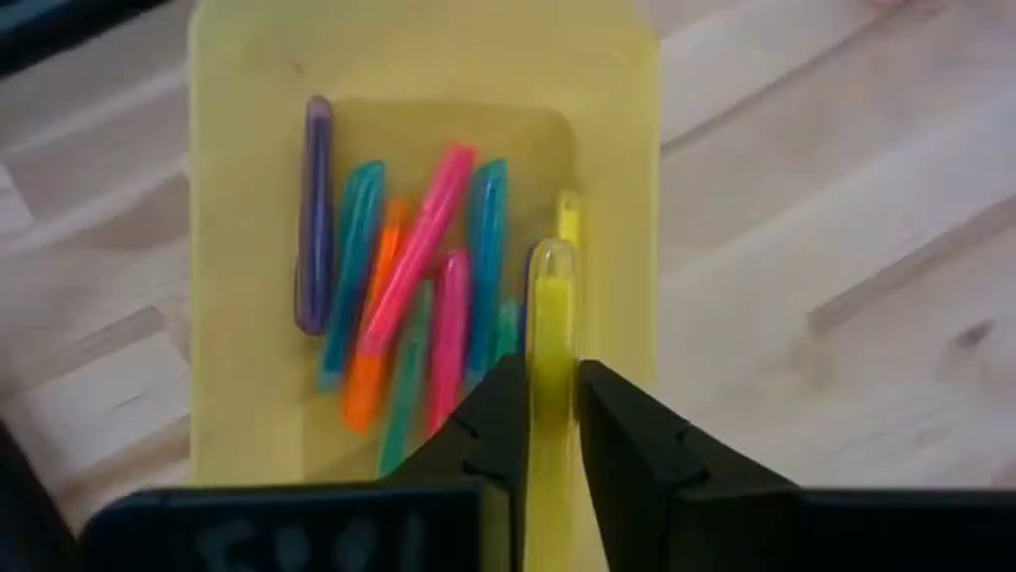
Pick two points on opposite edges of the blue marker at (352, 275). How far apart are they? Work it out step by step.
True size ~ 8.5 cm
Edge pixels: (339, 383), (367, 164)
Size in the image = sqrt((367 - 339)**2 + (383 - 164)**2) = 221 px
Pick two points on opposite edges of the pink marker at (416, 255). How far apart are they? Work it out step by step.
True size ~ 8.7 cm
Edge pixels: (371, 353), (466, 148)
Size in the image = sqrt((466 - 371)**2 + (353 - 148)**2) = 226 px
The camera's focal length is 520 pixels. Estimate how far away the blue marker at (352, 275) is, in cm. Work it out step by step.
Distance from the camera = focal length * true size / size in the image = 520 * 8.5 / 221 = 20.0 cm
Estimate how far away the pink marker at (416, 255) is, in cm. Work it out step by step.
Distance from the camera = focal length * true size / size in the image = 520 * 8.7 / 226 = 20.0 cm
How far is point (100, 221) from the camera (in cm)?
19.2
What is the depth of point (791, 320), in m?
0.221
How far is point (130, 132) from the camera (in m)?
0.192
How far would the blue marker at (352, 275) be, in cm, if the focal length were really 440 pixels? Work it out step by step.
Distance from the camera = focal length * true size / size in the image = 440 * 8.5 / 221 = 16.9 cm
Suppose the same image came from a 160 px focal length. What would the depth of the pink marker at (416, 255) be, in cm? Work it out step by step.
Distance from the camera = focal length * true size / size in the image = 160 * 8.7 / 226 = 6.2 cm
